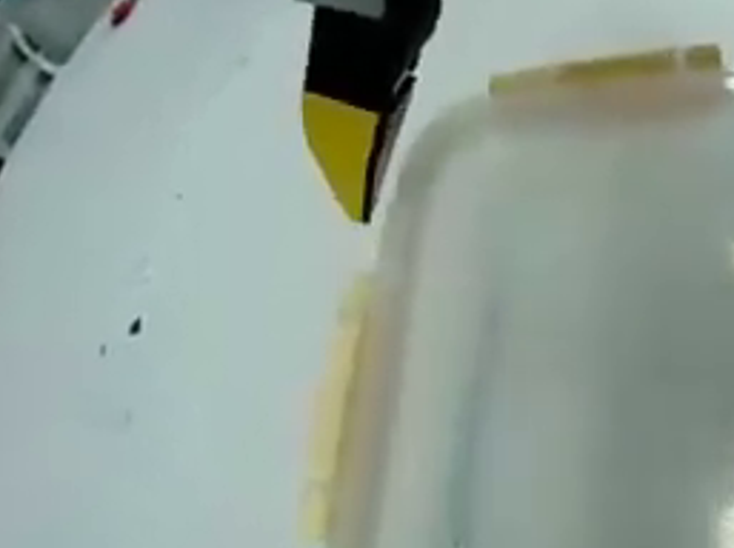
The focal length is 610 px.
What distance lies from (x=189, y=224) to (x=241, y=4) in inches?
10.57

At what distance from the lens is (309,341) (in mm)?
247

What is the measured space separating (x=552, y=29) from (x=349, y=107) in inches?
6.93

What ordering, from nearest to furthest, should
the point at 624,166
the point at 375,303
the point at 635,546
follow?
the point at 635,546 → the point at 624,166 → the point at 375,303

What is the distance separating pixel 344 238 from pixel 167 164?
0.679 feet

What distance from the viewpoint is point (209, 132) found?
1.294ft

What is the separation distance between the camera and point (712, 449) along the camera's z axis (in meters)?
0.14

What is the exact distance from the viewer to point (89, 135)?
567 millimetres

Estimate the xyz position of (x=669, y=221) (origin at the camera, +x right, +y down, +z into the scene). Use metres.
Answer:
(0.100, -0.020, 0.185)

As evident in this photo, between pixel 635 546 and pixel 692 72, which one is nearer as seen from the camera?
pixel 635 546

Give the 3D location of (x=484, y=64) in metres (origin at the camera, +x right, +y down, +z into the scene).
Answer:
(0.051, -0.102, 0.280)

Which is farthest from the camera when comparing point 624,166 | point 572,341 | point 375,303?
point 375,303

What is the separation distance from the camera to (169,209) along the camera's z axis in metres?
0.37

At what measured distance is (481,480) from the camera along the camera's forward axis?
0.581ft

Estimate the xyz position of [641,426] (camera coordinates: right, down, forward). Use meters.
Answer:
(0.078, 0.044, 0.158)

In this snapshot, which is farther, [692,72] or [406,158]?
[406,158]

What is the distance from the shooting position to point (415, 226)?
24.5 cm

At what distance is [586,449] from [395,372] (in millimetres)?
75

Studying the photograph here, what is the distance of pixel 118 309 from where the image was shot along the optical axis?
1.155ft

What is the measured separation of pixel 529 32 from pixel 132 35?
59.6 cm

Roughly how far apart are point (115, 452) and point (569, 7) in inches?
12.60

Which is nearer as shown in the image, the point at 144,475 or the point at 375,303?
the point at 375,303

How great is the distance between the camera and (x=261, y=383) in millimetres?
251
